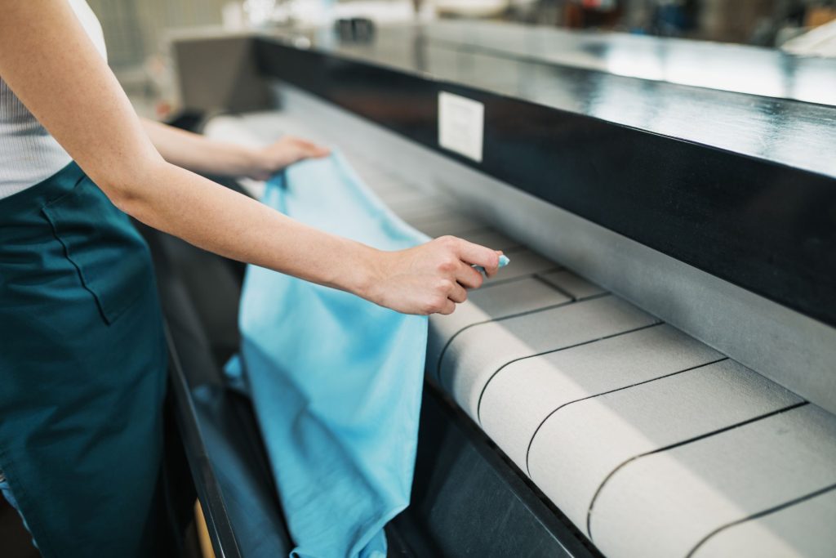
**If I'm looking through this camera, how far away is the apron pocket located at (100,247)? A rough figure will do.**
approximately 1.09 m

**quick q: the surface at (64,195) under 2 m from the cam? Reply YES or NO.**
YES

